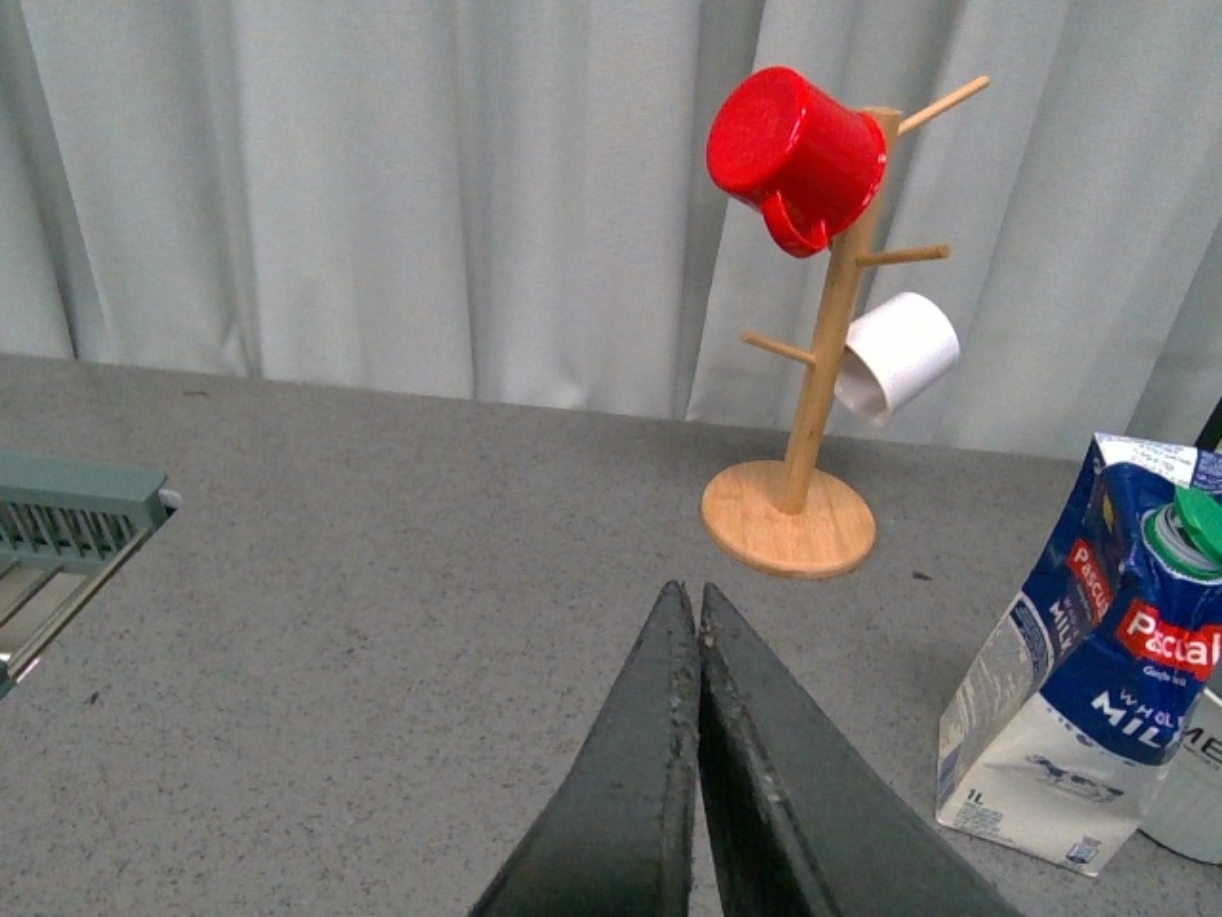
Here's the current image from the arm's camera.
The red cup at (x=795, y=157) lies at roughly 37.4 cm from the camera.
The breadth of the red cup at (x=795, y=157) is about 9.3 cm.
